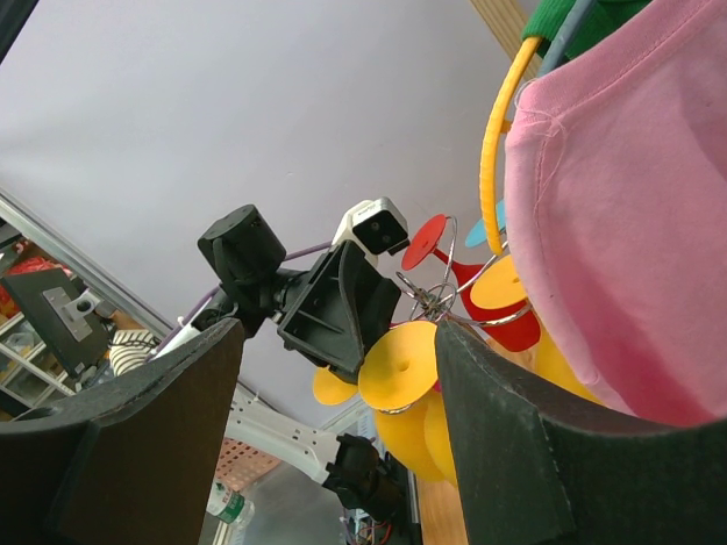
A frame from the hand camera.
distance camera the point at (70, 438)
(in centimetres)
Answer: The camera sees the point at (70, 438) at a depth of 6 cm.
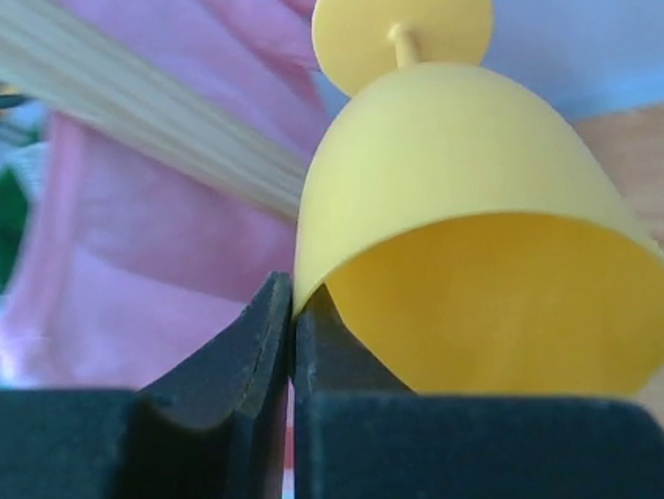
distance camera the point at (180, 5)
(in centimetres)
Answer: The camera sees the point at (180, 5) at a depth of 41 cm.
